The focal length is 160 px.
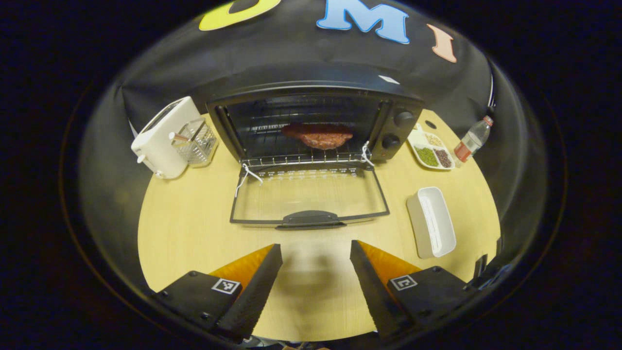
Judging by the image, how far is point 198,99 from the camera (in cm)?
41.4

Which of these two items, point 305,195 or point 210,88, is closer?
point 305,195

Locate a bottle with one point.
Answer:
(471, 138)

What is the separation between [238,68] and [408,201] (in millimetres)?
652

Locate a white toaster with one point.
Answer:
[163,136]

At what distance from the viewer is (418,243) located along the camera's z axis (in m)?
0.221

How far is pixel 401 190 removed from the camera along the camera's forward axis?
0.976 ft

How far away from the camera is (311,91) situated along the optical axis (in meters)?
0.171

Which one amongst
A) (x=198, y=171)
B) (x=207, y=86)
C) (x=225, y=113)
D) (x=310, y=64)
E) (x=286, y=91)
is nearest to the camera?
(x=286, y=91)

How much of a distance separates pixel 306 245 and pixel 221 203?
0.644ft

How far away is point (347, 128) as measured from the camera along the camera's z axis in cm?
28.2

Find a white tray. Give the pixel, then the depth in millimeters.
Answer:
(432,221), 249 millimeters

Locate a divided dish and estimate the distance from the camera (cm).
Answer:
(430, 150), 34.0 cm

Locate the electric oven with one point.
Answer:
(311, 121)

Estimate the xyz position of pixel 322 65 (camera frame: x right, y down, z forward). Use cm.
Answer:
(2.3, -25.2, 23.1)

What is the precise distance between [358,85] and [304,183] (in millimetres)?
222

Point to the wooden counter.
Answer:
[184, 228]

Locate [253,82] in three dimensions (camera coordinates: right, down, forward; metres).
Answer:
(-0.085, -0.159, 0.177)

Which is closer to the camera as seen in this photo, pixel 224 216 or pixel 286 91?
pixel 286 91

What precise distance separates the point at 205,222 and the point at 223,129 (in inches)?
8.51

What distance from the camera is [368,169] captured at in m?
0.298

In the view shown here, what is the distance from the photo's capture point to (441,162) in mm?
320

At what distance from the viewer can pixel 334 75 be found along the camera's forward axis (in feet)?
0.619
